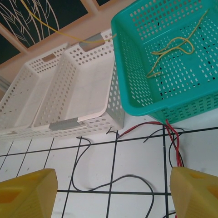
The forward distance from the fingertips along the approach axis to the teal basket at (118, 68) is 26 cm.
